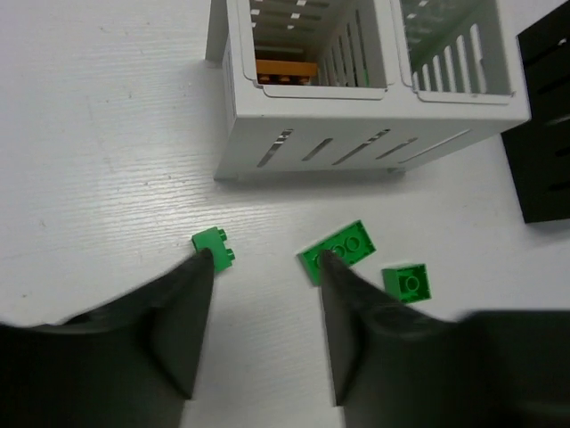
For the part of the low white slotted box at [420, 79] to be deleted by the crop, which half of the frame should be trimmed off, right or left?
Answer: right
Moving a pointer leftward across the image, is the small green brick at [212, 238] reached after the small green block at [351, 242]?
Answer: yes
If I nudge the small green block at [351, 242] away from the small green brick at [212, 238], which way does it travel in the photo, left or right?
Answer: right
